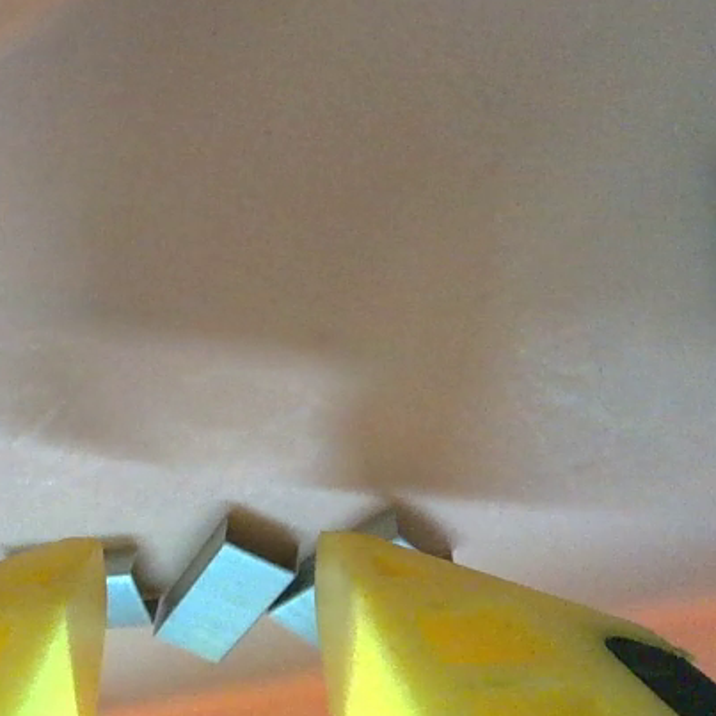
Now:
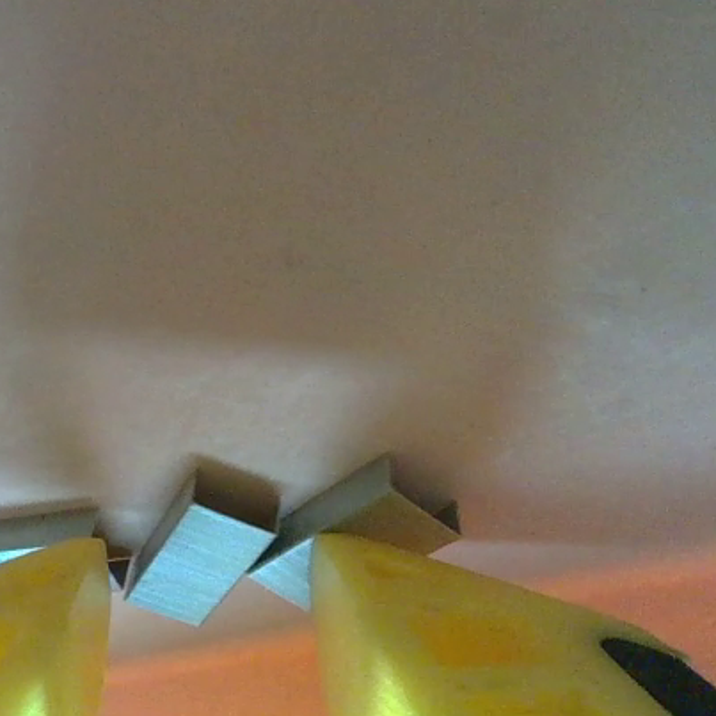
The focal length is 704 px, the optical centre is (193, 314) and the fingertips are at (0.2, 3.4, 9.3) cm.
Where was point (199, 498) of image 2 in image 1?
[229, 539]
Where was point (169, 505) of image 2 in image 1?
[201, 547]
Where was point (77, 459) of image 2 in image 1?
[124, 501]
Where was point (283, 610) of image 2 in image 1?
[301, 651]
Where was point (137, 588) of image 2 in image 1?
[165, 624]
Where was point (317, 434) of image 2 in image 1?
[334, 487]
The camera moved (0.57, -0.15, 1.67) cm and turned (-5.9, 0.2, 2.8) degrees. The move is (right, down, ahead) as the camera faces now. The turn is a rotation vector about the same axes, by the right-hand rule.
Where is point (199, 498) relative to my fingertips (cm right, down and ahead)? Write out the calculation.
In image 1: (229, 539)
Lens distortion: small
Corrected for the turn = (229, 539) rotated by (5.9, -0.2, -2.8) degrees = (235, 459)
Disparity in y = 459 − 498 = -39 px
Pixels from centre = 459 − 314 = 145 px
Depth = (focal length × move down − pixels from centre × move ahead) ÷ disparity = (704 × (-0.15) − 145 × 1.67) ÷ (-39) = (-105.6 − 242.15) ÷ (-39) = -347.75 ÷ (-39) = 8.9 cm
Right of the camera = (x − centre x) × depth ÷ focal length = (199 − 193) × 8.9 ÷ 704 = 0.1 cm
Down from the camera = (y − centre y) × depth ÷ focal length = (498 − 314) × 8.9 ÷ 704 = 2.3 cm
Offset = (right, down, depth) − fingertips = (0.1, 2.3, 8.9) − (0.2, 3.4, 9.3) = (-0.1, -1.1, -0.4) cm
Between the fingers? maybe
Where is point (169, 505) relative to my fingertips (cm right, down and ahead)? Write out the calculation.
In image 1: (201, 547)
Lens distortion: small
Corrected for the turn = (201, 547) rotated by (5.9, -0.2, -2.8) degrees = (208, 468)
Disparity in x = 208 − 169 = 39 px
Pixels from centre = 208 − 193 = 15 px
Depth = (focal length × move right − pixels from centre × move ahead) ÷ disparity = (704 × 0.57 − 15 × 1.67) ÷ 39 = (401.28 − 25.05) ÷ 39 = 376.23 ÷ 39 = 9.6 cm
Right of the camera = (x − centre x) × depth ÷ focal length = (169 − 193) × 9.6 ÷ 704 = -0.3 cm
Down from the camera = (y − centre y) × depth ÷ focal length = (505 − 314) × 9.6 ÷ 704 = 2.6 cm
Offset = (right, down, depth) − fingertips = (-0.3, 2.6, 9.6) − (0.2, 3.4, 9.3) = (-0.5, -0.8, 0.3) cm
Between the fingers? maybe
